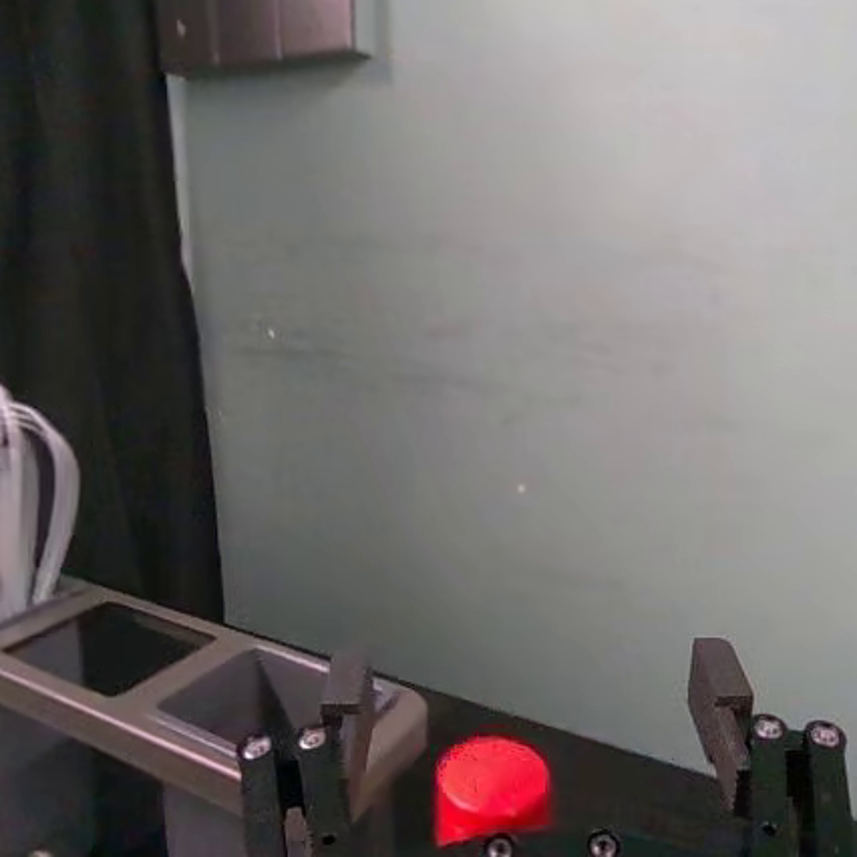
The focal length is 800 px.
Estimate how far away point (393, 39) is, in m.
0.774
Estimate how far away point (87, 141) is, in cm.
83.6
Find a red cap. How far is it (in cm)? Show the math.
Location: (489, 781)
Opposite edges: (435, 796), (548, 775)
Span in pixels = √((548 − 435)² + (796 − 775)²) = 115 px
Real span ≈ 3.0 cm
Depth = focal length × real span ÷ span in pixels = 800 × 3.0 ÷ 115 = 20.9 cm
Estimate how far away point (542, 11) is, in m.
0.703
